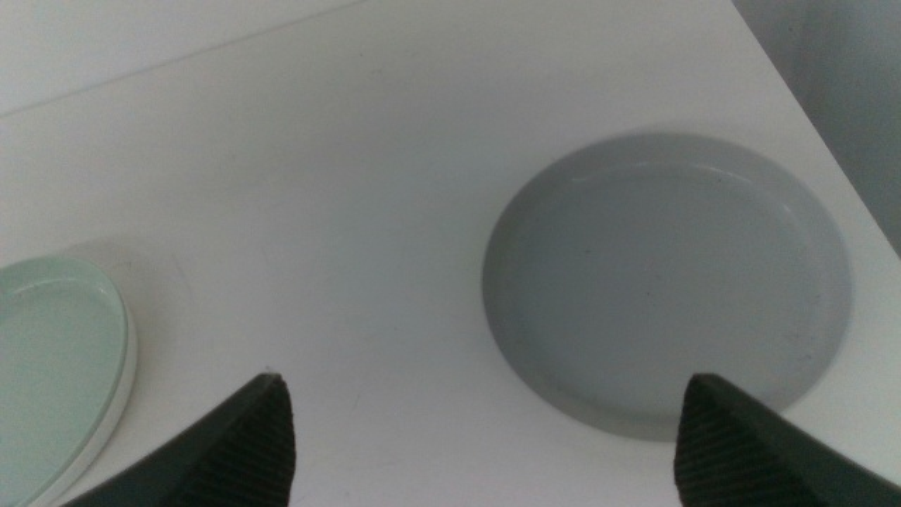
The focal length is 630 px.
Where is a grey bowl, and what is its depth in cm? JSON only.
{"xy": [669, 275], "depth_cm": 35.5}
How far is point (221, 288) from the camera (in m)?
0.42
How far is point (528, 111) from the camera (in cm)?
44.5
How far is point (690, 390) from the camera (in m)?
0.11
